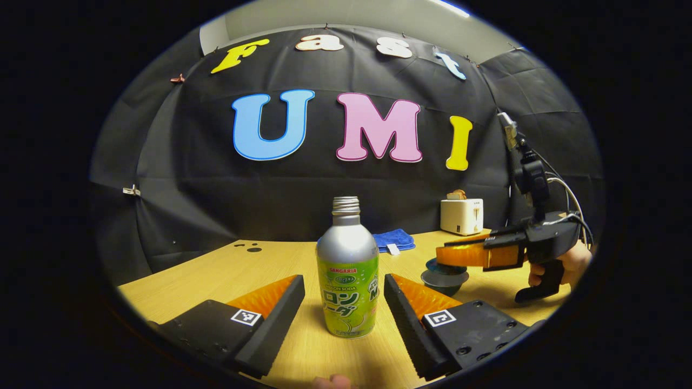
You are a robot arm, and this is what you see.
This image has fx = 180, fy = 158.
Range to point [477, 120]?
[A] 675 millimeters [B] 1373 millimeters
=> A
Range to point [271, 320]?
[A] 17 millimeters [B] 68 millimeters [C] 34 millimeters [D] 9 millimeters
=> B
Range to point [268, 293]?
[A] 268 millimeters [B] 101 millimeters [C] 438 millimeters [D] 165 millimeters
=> B
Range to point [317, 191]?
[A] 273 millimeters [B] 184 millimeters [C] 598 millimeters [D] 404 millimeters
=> C
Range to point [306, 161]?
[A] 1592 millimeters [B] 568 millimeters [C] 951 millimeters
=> B
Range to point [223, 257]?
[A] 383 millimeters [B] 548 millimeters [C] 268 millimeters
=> A
